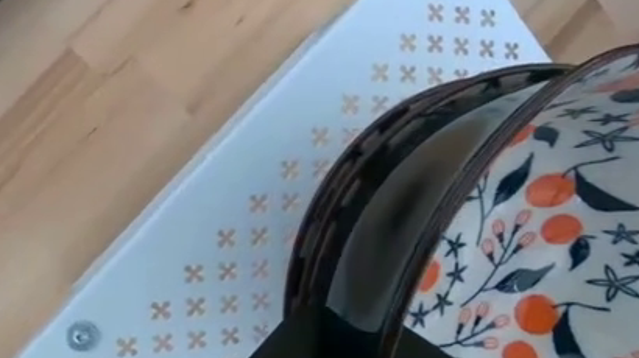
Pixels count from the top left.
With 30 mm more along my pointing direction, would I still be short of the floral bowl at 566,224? Yes.
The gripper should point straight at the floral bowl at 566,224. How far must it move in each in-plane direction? 73 mm right, 8 mm up.
